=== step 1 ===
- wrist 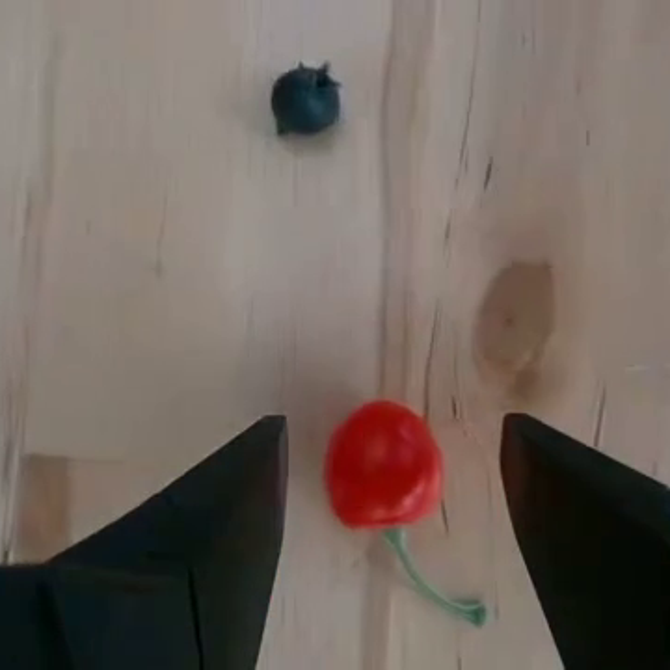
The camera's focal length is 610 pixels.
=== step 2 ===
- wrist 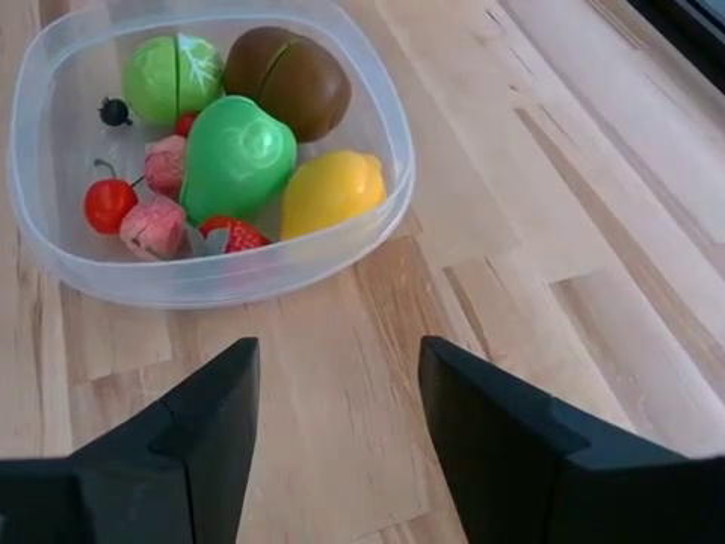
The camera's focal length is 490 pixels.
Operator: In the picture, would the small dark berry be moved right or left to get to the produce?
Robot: right
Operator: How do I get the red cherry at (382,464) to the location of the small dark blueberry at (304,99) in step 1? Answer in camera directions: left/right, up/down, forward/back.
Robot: 0.016 m left, 0.074 m up, 0.015 m forward
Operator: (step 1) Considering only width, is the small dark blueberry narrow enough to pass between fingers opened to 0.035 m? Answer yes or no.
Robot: yes
